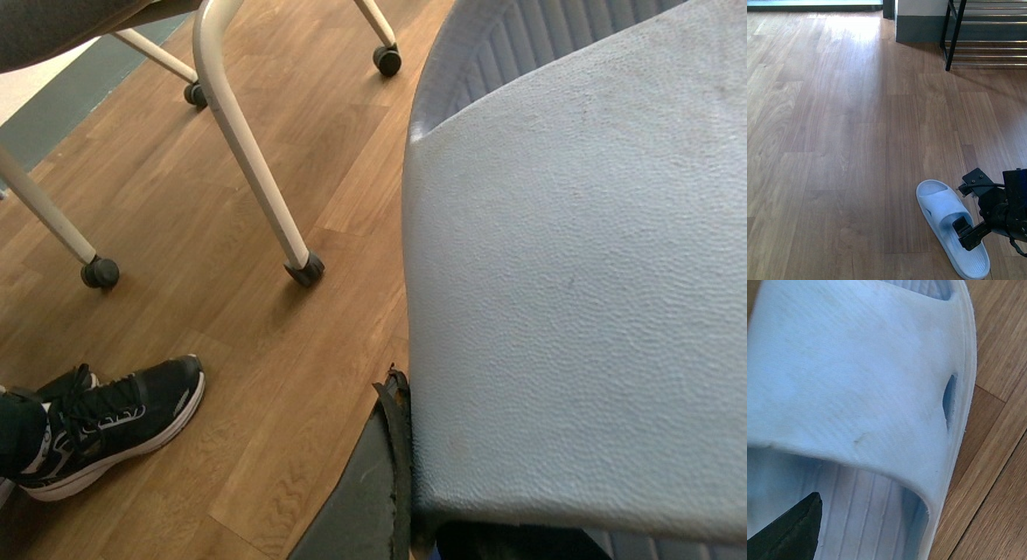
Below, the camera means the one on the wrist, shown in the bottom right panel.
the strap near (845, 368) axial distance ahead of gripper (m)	0.011
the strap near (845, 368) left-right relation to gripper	left
